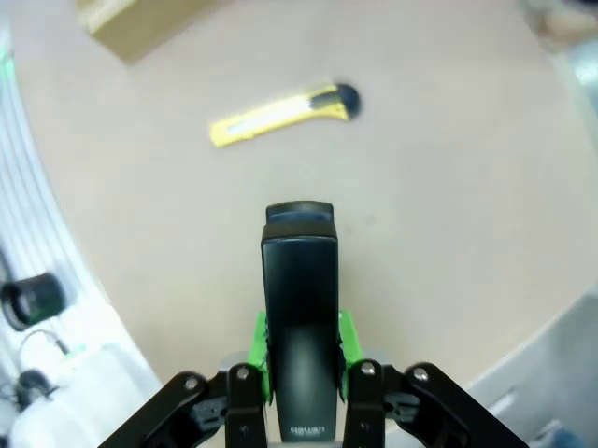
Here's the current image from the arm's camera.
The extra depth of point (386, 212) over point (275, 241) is 7.9 inches.
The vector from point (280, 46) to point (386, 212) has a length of 7.8 inches.
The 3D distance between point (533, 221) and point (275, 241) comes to 13.1 inches.
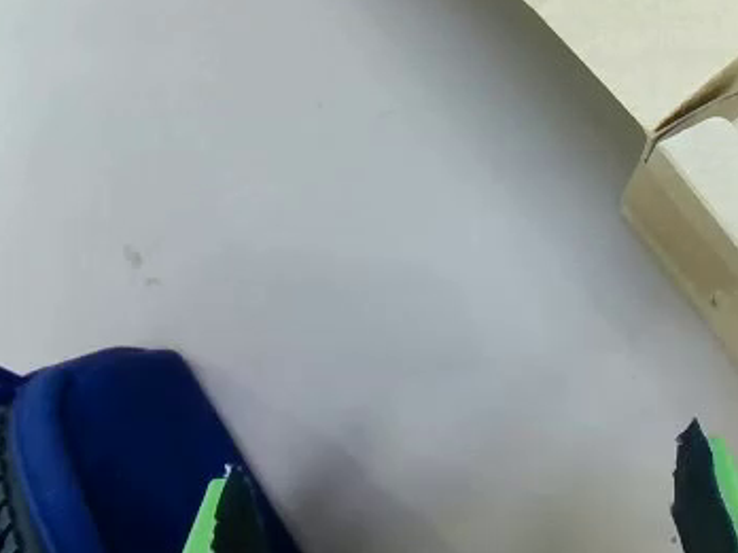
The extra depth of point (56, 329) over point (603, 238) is 1.6 inches.
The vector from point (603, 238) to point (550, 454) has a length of 2.8 inches.
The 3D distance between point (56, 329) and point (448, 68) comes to 6.9 inches.
